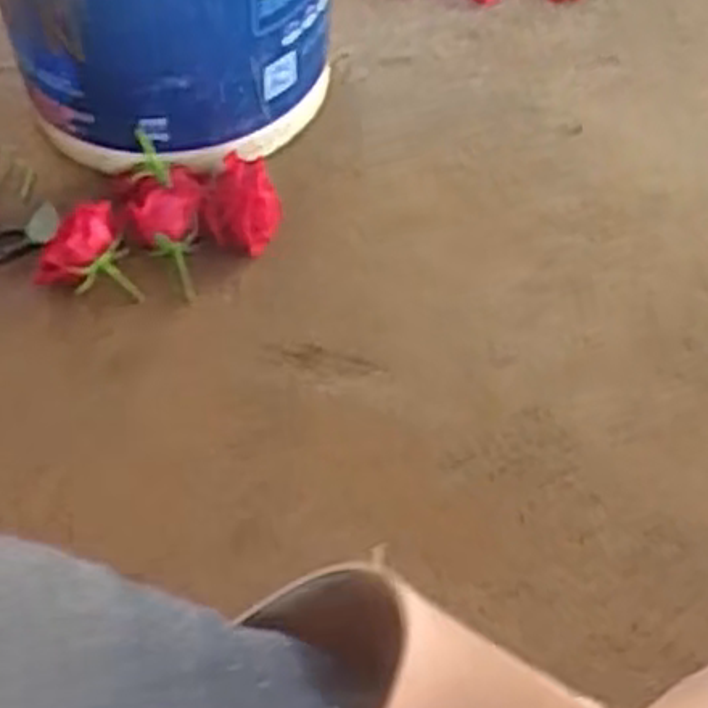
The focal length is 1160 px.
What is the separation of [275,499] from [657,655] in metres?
0.256

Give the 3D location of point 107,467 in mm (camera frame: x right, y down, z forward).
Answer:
(-174, 80, 803)

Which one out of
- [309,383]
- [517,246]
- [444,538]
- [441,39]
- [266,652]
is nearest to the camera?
[266,652]

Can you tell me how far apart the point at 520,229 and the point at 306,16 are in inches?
9.41

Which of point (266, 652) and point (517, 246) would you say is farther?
point (517, 246)

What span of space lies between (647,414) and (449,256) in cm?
19.5

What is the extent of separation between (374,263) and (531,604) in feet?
0.968

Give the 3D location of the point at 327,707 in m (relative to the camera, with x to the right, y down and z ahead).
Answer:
(-0.009, 0.121, 0.397)

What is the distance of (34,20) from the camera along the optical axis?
32.31 inches

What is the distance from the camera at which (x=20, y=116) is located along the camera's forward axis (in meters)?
0.974

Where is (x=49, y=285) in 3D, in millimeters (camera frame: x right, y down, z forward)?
(-232, -52, 866)

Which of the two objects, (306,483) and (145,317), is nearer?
(306,483)

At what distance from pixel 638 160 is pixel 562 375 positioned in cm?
24.8

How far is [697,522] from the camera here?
76.5 centimetres

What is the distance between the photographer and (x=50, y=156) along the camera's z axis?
0.961m

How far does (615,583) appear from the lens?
735 mm

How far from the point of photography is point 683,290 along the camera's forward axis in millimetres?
903

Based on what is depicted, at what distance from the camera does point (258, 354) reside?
83.8 cm

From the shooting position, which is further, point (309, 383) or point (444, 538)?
point (309, 383)

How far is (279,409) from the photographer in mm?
817

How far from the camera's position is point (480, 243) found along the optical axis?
912 mm

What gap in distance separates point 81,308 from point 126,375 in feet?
0.260

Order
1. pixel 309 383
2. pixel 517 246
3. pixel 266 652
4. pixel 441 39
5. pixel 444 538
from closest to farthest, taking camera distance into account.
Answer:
pixel 266 652 → pixel 444 538 → pixel 309 383 → pixel 517 246 → pixel 441 39
